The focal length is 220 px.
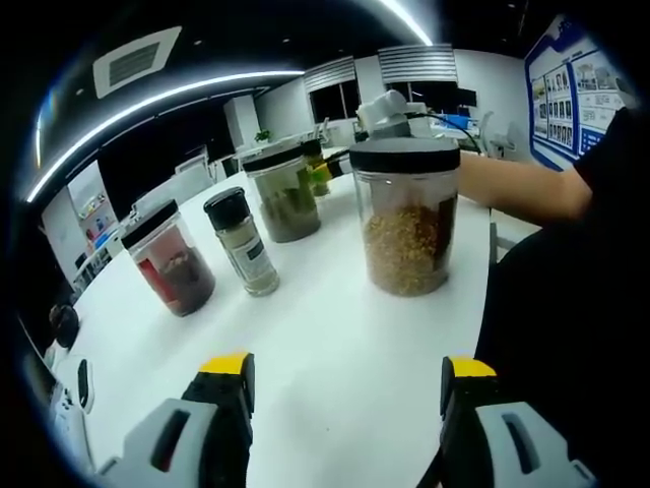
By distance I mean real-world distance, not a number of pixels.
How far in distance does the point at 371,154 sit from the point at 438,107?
4.535 meters

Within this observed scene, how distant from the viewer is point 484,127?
8.797ft

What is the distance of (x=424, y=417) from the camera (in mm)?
99

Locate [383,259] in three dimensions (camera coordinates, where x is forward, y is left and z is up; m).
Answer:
(0.168, -0.034, 0.001)

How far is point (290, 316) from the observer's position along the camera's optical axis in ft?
0.607

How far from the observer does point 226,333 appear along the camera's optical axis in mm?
178

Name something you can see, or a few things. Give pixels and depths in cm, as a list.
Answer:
- small bottle (242, 242): 17.5 cm
- grain jar (406, 219): 13.7 cm

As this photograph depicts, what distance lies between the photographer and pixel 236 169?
4.777 m

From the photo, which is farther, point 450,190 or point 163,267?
point 163,267

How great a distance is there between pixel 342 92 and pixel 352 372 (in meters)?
5.211

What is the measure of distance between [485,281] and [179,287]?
0.320 metres

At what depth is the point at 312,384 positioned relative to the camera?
0.431ft

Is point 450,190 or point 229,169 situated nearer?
point 450,190

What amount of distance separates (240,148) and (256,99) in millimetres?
1964

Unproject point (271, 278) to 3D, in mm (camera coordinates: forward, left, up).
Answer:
(210, 71, -17)

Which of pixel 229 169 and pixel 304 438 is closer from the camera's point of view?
pixel 304 438

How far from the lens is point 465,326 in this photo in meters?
0.142

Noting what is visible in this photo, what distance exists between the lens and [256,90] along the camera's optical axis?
13.817 ft
